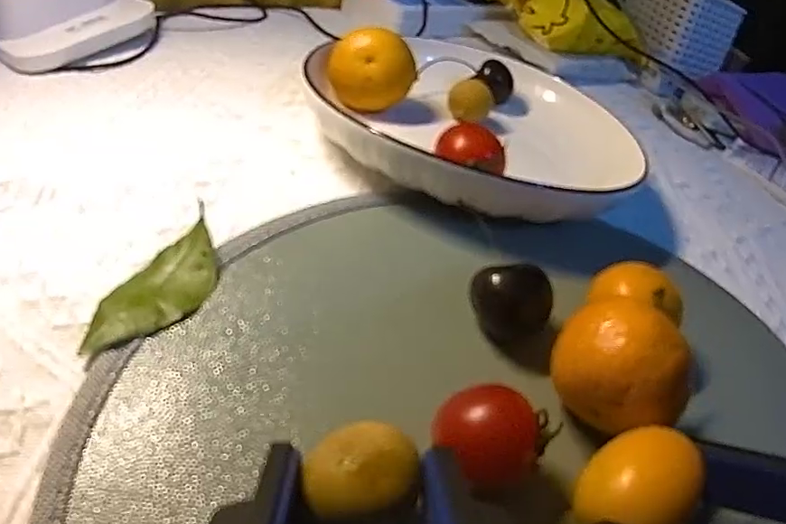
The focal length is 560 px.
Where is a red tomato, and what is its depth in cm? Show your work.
Location: (463, 143)
Edges: (439, 136), (505, 153)
Size in pixels = sqrt((505 - 439)^2 + (153 - 136)^2) = 68 px
Physical size ≈ 2.8 cm
Depth = focal length * physical size / size in pixels = 560 * 2.8 / 68 = 23.1 cm
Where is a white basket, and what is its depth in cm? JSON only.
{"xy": [689, 24], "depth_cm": 40.6}
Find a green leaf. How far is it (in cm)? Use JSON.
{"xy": [173, 285], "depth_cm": 16.8}
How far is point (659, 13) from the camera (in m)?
0.429
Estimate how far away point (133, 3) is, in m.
0.308
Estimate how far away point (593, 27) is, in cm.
36.7
